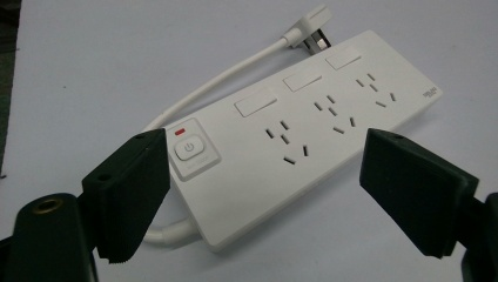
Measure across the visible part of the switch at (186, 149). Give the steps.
Physical size ≈ 1.8 cm
Opposite edges: (176, 155), (201, 141)
Size in the image = sqrt((201 - 176)^2 + (155 - 141)^2) = 29 px
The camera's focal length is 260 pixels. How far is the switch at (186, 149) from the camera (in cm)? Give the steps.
Depth = focal length * physical size / size in the image = 260 * 1.8 / 29 = 16.1 cm
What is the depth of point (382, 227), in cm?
17.7
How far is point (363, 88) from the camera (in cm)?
19.9
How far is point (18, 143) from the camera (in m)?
0.189
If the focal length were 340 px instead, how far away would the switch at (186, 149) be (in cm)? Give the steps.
Depth = focal length * physical size / size in the image = 340 * 1.8 / 29 = 21.1 cm
